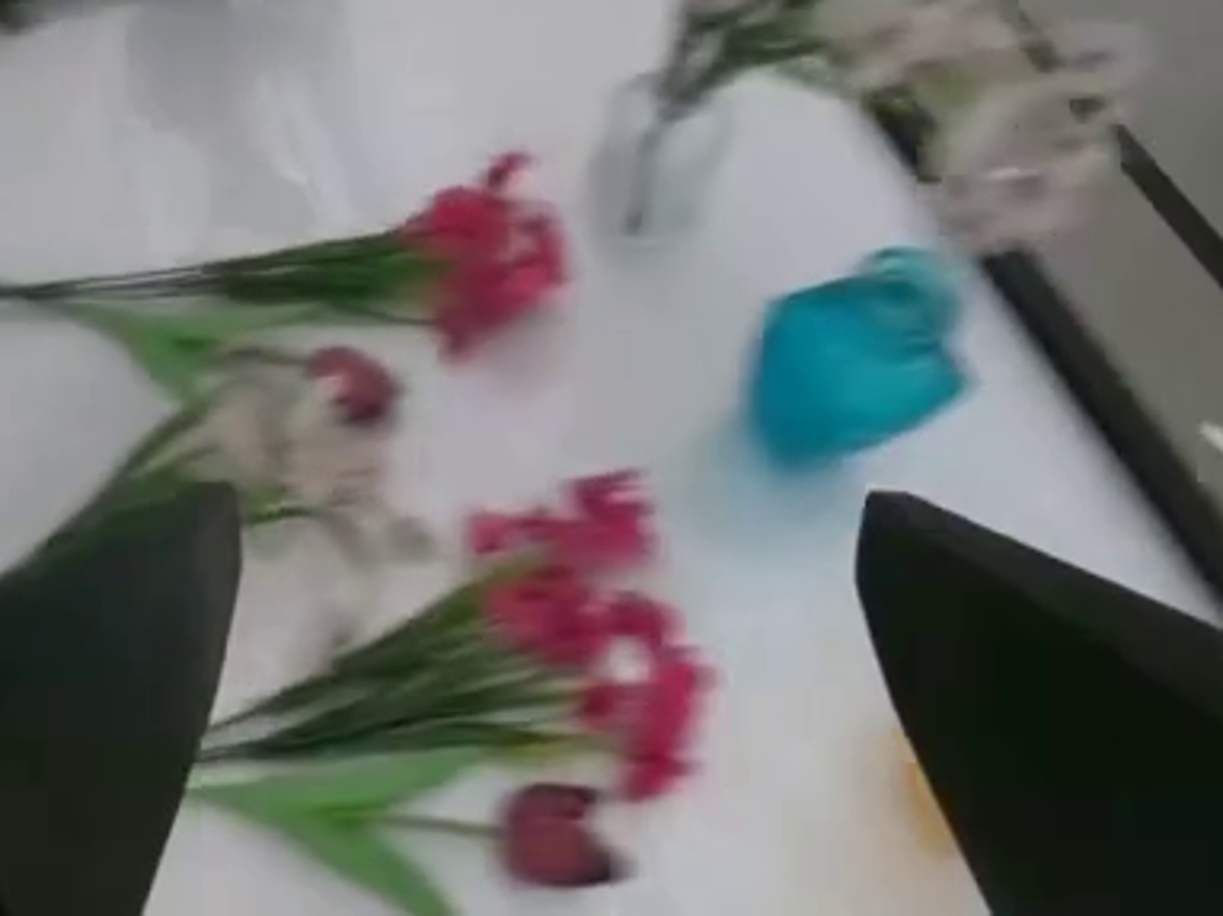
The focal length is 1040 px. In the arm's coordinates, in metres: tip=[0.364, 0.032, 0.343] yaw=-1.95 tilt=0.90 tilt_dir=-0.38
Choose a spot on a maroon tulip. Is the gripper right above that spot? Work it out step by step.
Maroon tulip: at (554, 853)
Where the gripper would land: (483, 841)
Error right in the picture ~ 0.026 m
Error up in the picture ~ -0.006 m
Picture right, in the arm's axes = (cos(yaw), sin(yaw)) = (cos(-1.95), sin(-1.95)) = (-0.370, -0.929)
Picture up, in the arm's axes = (-sin(yaw), cos(yaw)) = (0.929, -0.370)
Move = error right * picture right + error up * picture up = 0.026 * (-0.370, -0.929) + (-0.006) * (0.929, -0.370) = (-0.015, -0.022) m
Target = tip + move = (0.364, 0.032) + (-0.015, -0.022) = (0.349, 0.010) m
Length of the move = sqrt((-0.015)**2 + (-0.022)**2) = 0.027 m
Lined up (within 0.02 m)? 0.027 >= 0.02, so no
